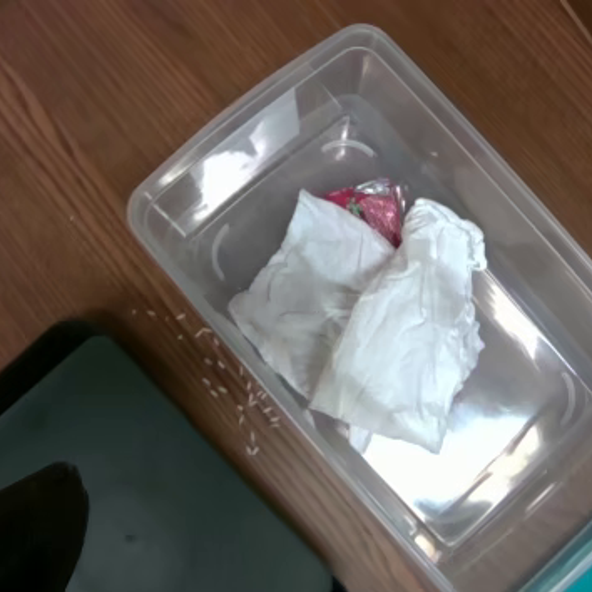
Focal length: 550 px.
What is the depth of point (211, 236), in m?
0.394
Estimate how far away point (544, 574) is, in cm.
38.7
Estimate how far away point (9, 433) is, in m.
0.371
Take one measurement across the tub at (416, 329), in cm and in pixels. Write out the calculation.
Actual span ≈ 19.1 cm
Opposite edges: (301, 430), (551, 213)
Span in pixels = √((551 - 301)² + (430 - 213)²) = 331 px
